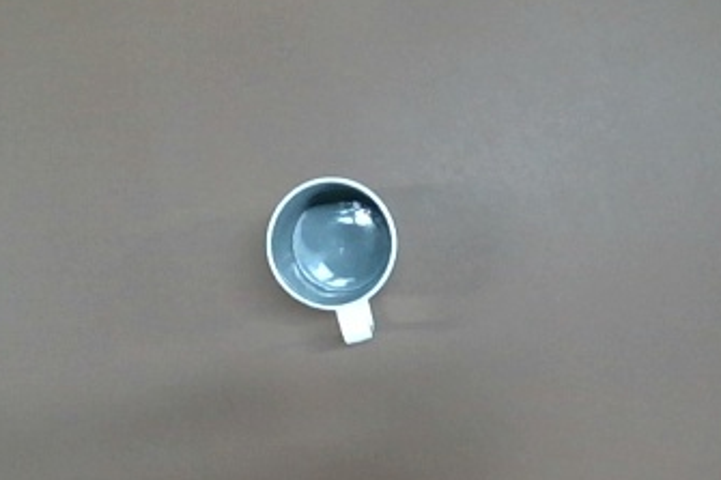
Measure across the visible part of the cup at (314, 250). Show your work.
Actual span ~ 8.9 cm
Endpoints: (267, 237), (389, 273)
Apparent span = sqrt((389 - 267)**2 + (273 - 237)**2) = 127 px
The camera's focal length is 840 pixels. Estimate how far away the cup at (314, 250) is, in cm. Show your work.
Distance = focal length * actual span / apparent span = 840 * 8.9 / 127 = 58.9 cm
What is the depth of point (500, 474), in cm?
63.1
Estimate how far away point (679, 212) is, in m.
0.60
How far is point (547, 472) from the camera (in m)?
0.63
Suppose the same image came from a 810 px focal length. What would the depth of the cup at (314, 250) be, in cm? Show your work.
Distance = focal length * actual span / apparent span = 810 * 8.9 / 127 = 56.8 cm
